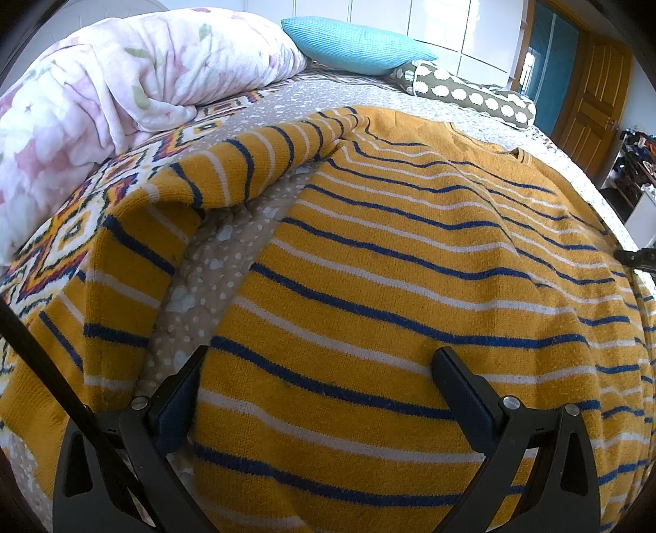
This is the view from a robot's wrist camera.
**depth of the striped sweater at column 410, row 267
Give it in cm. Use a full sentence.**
Relative to the camera, the striped sweater at column 410, row 267 sits at a depth of 12.9 cm.

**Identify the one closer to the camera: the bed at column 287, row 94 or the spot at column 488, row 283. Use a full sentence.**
Checking the bed at column 287, row 94 against the spot at column 488, row 283, the one with less depth is the spot at column 488, row 283.

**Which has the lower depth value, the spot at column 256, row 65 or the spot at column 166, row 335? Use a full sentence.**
From the camera's viewpoint, the closer of the spot at column 256, row 65 and the spot at column 166, row 335 is the spot at column 166, row 335.

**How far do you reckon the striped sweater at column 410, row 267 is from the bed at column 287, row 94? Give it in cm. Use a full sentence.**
As the crow flies, the striped sweater at column 410, row 267 to the bed at column 287, row 94 is 43.0 cm.

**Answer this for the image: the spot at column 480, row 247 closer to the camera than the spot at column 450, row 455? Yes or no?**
No

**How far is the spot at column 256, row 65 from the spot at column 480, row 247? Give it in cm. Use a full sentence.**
As the crow flies, the spot at column 256, row 65 to the spot at column 480, row 247 is 52.5 cm.

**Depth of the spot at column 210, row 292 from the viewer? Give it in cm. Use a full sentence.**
The spot at column 210, row 292 sits 12.3 cm from the camera.

